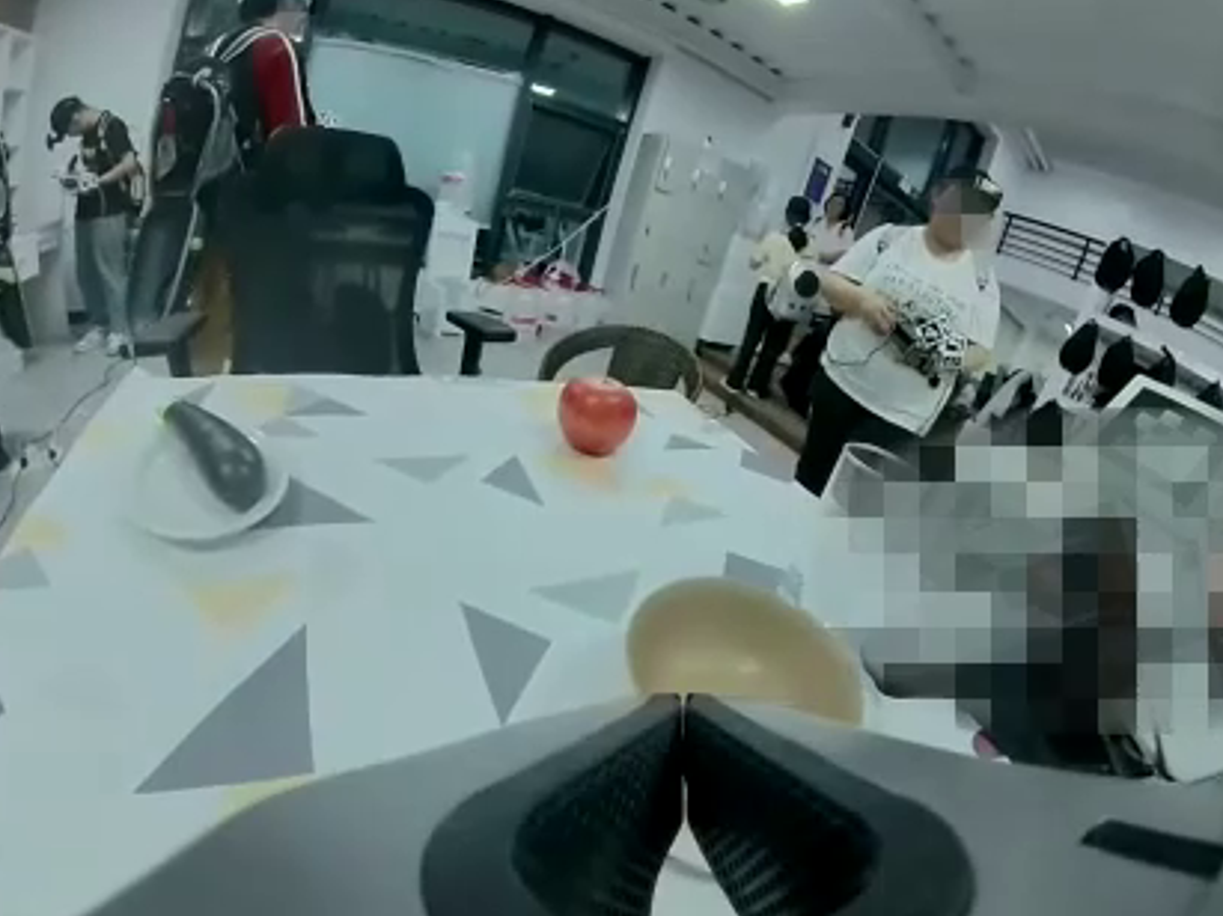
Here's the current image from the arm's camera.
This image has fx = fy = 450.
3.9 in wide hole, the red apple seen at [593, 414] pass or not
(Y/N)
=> Y.
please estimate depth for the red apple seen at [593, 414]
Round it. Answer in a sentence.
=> The range from the camera to the red apple seen at [593, 414] is 0.42 m.
